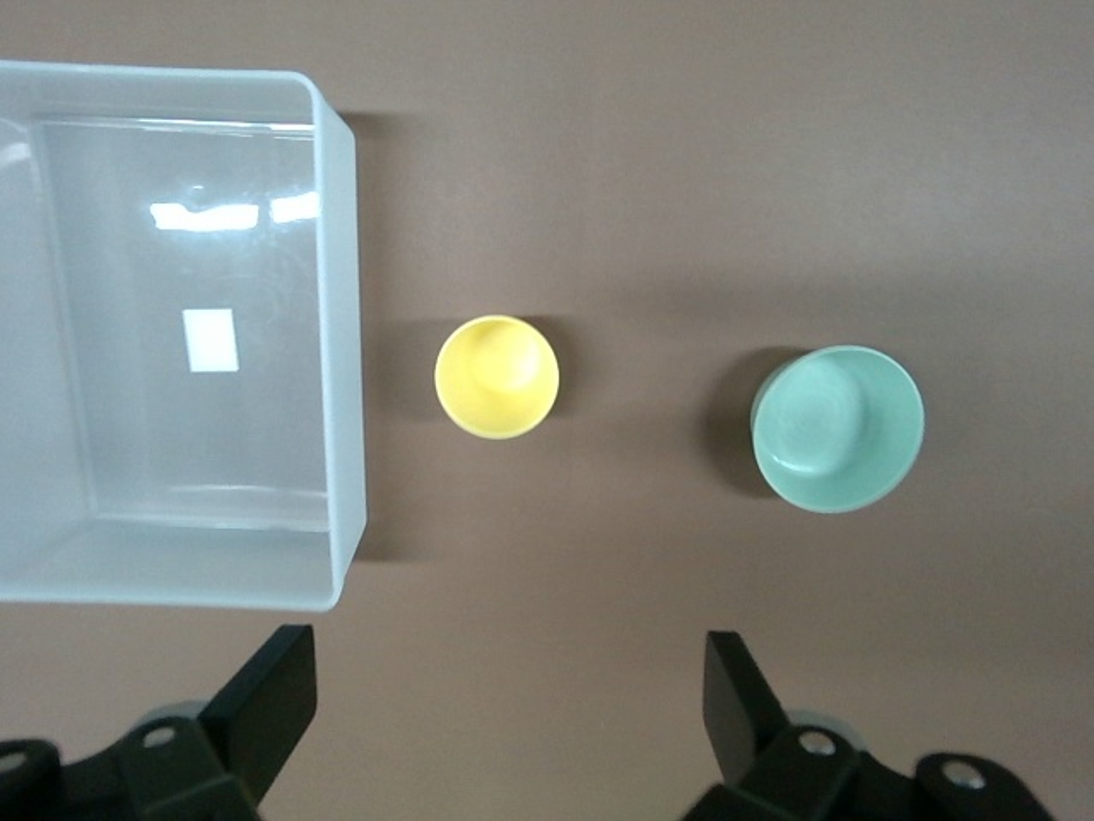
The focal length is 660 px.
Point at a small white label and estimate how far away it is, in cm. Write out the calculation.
Location: (211, 329)
Edge pixels: (207, 311), (214, 372)
Size in pixels = √((214 − 207)² + (372 − 311)²) = 61 px
Actual size ≈ 4.5 cm
Distance from the camera = focal length × actual size ÷ size in pixels = 660 × 4.5 ÷ 61 = 48.7 cm
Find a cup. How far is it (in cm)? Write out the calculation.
Location: (838, 418)
Edge pixels: (838, 346), (838, 512)
Size in pixels = 512 − 346 = 166 px
Actual size ≈ 12.2 cm
Distance from the camera = focal length × actual size ÷ size in pixels = 660 × 12.2 ÷ 166 = 48.5 cm
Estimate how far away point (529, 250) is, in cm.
47.6
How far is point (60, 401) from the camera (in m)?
0.490
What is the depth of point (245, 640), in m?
0.549
